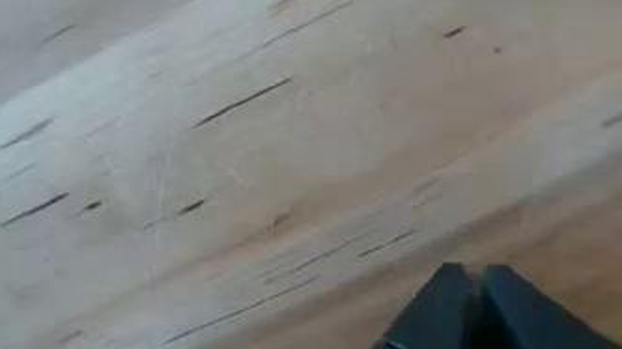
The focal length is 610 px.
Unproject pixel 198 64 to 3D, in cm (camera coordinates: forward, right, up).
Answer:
(10.9, -1.8, 1.9)

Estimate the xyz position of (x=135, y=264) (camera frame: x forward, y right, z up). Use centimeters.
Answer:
(11.4, -3.0, -1.6)

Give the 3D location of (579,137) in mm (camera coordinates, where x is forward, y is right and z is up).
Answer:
(95, 44, 6)

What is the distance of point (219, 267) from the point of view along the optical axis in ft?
0.36

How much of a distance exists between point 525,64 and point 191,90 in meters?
0.06

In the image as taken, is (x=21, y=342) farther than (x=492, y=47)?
Yes

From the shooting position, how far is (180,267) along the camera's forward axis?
0.369 feet

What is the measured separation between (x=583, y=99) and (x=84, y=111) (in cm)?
8.5

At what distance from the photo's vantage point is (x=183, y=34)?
10.9 centimetres

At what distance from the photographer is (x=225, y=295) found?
111 mm

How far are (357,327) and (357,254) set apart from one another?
1.3cm

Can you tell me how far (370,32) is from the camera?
10.2 centimetres

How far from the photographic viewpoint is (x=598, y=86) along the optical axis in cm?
9.4

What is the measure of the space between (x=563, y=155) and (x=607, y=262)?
2.0cm

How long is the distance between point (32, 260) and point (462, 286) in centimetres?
7.7

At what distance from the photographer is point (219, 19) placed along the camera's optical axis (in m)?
0.11

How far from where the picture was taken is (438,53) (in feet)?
0.33

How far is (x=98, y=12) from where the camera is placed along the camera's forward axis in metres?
0.11

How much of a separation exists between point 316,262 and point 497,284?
0.103 feet

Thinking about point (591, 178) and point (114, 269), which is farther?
point (114, 269)
